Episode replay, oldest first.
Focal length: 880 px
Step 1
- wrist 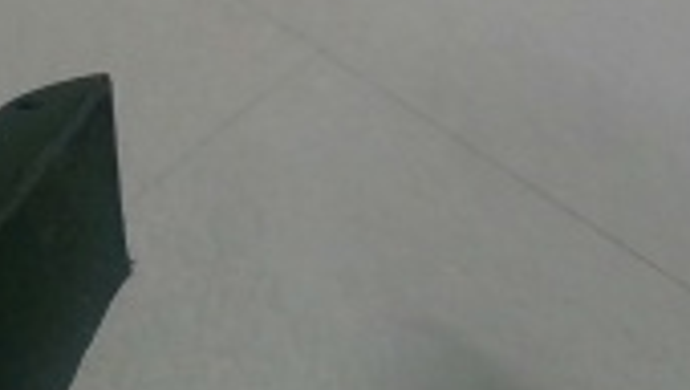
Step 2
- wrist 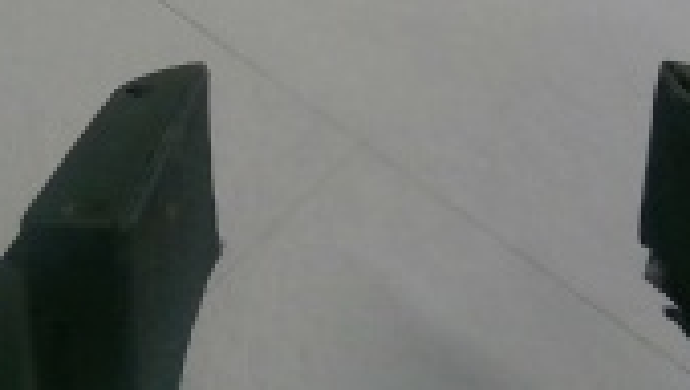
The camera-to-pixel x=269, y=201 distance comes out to 16.8 centimeters.
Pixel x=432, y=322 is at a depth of 15.4 centimeters.
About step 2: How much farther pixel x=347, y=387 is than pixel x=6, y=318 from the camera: 8.3 centimeters.
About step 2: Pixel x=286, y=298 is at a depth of 15.7 centimeters.
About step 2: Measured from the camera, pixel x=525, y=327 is 15.4 centimeters away.
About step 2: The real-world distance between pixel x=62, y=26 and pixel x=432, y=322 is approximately 10.4 centimeters.
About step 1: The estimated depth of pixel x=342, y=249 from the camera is 16.1 centimeters.
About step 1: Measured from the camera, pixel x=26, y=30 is 19.4 centimeters away.
